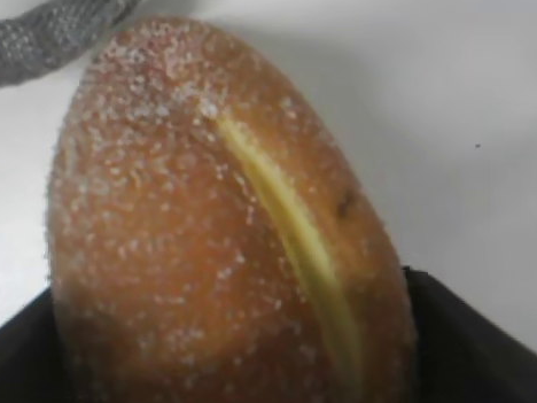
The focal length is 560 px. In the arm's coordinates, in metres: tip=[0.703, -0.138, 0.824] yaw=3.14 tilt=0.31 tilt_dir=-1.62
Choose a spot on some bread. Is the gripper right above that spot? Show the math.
Bread: pixel (222, 261)
Going straight down, the gripper lands at: (241, 312)
Gap right in the image ≈ -0.004 m
Gap up in the image ≈ 0.020 m
Image right, in the arm's axes = (cos(yaw), sin(yaw)) = (cos(3.14), sin(3.14)) = (-1.000, 0.002)
Image up, in the arm's axes = (-sin(yaw), cos(yaw)) = (-0.002, -1.000)
Move = gap right × image right + gap up × image up = -0.004 × (-1.000, 0.002) + 0.020 × (-0.002, -1.000) = (0.004, -0.020) m
Target = tip + move = (0.703, -0.138) + (0.004, -0.020) = (0.707, -0.158) m
Length of the move = √(0.004² + (-0.020)²) = 0.02040 m
Lined up (within 0.02 m)? 0.02040 ≥ 0.02, so no
